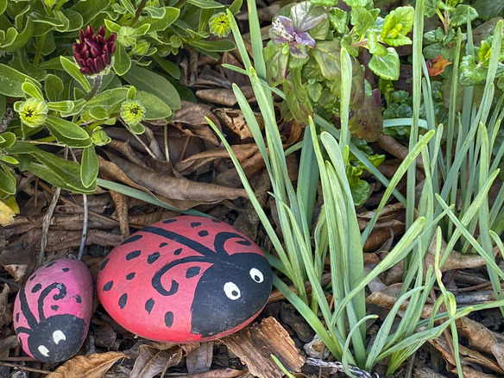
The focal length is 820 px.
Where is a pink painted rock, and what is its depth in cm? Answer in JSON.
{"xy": [185, 280], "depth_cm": 49.9}
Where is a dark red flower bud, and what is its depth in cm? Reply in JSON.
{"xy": [94, 50], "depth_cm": 43.2}
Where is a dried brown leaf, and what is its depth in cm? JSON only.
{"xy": [177, 187], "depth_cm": 58.1}
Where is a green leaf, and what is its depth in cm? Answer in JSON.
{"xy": [0, 77], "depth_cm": 48.2}
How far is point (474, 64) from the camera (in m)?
0.497
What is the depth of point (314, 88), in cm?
50.1
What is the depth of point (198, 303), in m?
0.492
